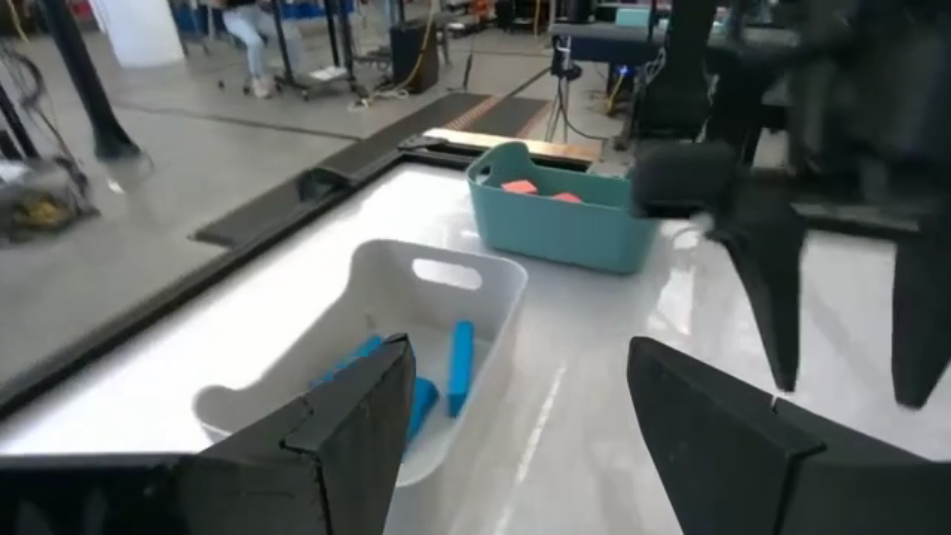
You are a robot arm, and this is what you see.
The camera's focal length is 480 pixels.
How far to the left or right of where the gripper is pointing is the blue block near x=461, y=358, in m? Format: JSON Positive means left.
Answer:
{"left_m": 0.025}
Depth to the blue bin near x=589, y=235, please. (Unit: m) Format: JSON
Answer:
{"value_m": 0.472}
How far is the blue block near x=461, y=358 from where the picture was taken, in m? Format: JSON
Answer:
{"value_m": 0.359}
